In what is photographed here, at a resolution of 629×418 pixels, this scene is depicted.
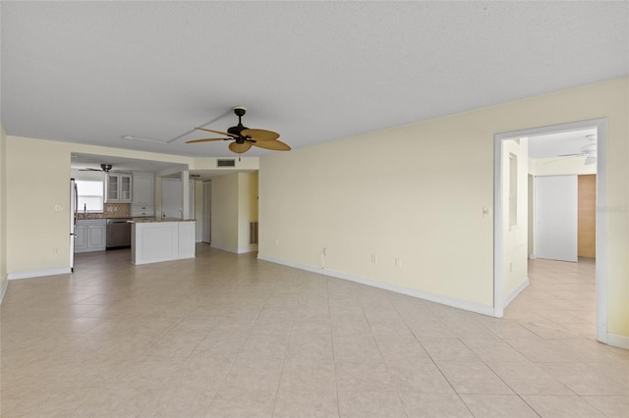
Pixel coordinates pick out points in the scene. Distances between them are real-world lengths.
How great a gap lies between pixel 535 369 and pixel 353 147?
358 centimetres

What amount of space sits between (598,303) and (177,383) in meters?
3.72

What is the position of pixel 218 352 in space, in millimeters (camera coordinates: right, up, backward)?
(-823, -1236, -2430)

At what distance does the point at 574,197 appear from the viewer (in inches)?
247

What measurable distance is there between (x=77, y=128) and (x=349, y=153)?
416 centimetres

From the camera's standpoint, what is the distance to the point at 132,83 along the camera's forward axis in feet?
8.71

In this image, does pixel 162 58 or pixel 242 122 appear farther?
pixel 242 122

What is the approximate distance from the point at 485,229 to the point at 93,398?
153 inches

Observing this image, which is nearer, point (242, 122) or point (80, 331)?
point (80, 331)

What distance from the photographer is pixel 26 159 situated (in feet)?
15.8

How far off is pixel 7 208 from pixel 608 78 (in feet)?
26.5

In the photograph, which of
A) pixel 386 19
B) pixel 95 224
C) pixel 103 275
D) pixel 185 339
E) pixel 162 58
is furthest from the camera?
pixel 95 224

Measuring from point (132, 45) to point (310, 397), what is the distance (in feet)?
8.94

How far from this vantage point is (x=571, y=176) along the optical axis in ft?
20.8

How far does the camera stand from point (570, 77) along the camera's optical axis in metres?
2.50

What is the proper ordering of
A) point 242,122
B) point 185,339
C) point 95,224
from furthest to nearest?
1. point 95,224
2. point 242,122
3. point 185,339

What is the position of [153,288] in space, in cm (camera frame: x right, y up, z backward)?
(-241, -120, -425)

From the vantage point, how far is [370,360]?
91.4 inches

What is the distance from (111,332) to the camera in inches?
110

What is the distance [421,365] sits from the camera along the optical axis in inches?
88.8

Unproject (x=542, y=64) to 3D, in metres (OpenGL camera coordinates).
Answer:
(1.83, 1.17, -2.28)

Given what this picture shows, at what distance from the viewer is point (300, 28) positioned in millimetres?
1810

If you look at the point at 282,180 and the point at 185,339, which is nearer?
the point at 185,339
